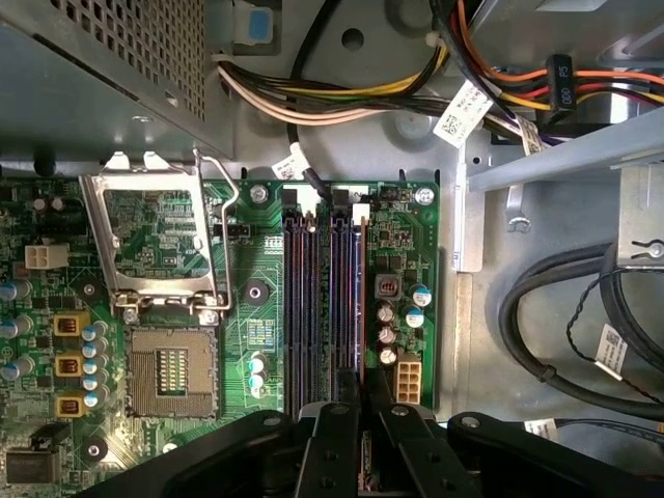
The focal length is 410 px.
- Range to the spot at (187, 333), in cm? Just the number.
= 18.2
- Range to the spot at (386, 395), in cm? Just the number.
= 13.3
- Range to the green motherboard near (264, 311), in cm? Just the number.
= 18.3
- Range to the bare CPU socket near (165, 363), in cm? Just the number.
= 18.4
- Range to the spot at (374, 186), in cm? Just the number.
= 17.8
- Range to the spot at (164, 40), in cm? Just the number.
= 11.2
